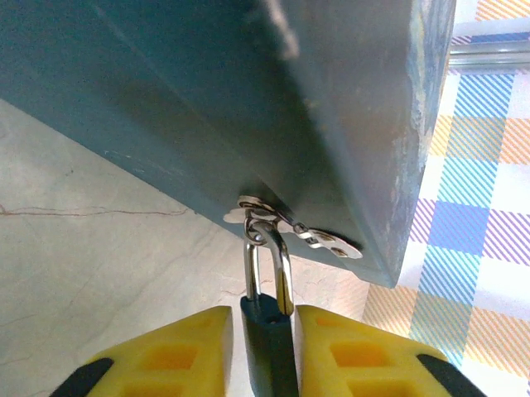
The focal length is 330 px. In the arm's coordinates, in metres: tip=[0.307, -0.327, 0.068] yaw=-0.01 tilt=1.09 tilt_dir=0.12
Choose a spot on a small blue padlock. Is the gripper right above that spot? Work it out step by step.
Small blue padlock: pixel (269, 351)
Spot straight below the gripper: (142, 279)
Offset right in the image ≈ -0.010 m, ignoring height (the point only appears right of the landing spot because of the viewpoint)
Offset up in the image ≈ 0.001 m
Image right, in the arm's axes = (cos(yaw), sin(yaw)) = (cos(-0.01), sin(-0.01)) = (1.000, -0.010)
Image up, in the arm's axes = (-sin(yaw), cos(yaw)) = (0.010, 1.000)
Move = offset right * image right + offset up * image up = -0.010 * (1.000, -0.010) + 0.001 * (0.010, 1.000) = (-0.010, 0.001) m
Target = tip + move = (0.307, -0.327) + (-0.010, 0.001) = (0.297, -0.326) m
Distance to move = sqrt((-0.010)^2 + 0.001^2) = 0.010 m
Lined up (within 0.02 m)? 0.010 < 0.02, so yes
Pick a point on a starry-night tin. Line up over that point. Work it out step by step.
Starry-night tin: pixel (248, 99)
Spot straight below the gripper: (142, 279)
Offset right in the image ≈ -0.031 m, ignoring height (the point only appears right of the landing spot because of the viewpoint)
Offset up in the image ≈ 0.063 m
Image right, in the arm's axes = (cos(yaw), sin(yaw)) = (cos(-0.01), sin(-0.01)) = (1.000, -0.010)
Image up, in the arm's axes = (-sin(yaw), cos(yaw)) = (0.010, 1.000)
Move = offset right * image right + offset up * image up = -0.031 * (1.000, -0.010) + 0.063 * (0.010, 1.000) = (-0.030, 0.063) m
Target = tip + move = (0.307, -0.327) + (-0.030, 0.063) = (0.277, -0.264) m
Distance to move = sqrt((-0.030)^2 + 0.063^2) = 0.070 m
Lined up before the move (within 0.02 m)? 0.070 >= 0.02, so no
